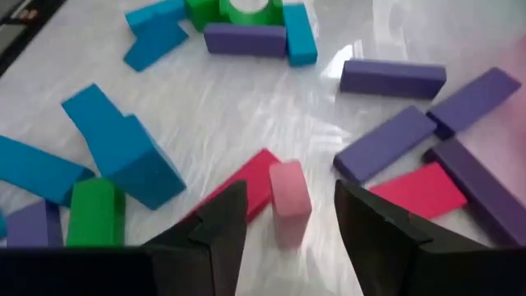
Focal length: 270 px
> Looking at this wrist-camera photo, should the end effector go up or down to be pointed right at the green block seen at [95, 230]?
Down
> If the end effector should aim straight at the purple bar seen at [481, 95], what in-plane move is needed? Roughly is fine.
Right by 0.16 m, up by 0.02 m
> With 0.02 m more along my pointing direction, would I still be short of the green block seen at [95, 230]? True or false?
True
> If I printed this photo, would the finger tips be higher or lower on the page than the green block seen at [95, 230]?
Higher
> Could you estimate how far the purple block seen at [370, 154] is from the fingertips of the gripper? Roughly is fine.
0.10 m
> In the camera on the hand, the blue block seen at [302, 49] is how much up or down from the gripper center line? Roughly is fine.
Up by 0.05 m
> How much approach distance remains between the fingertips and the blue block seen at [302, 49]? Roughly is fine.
0.16 m
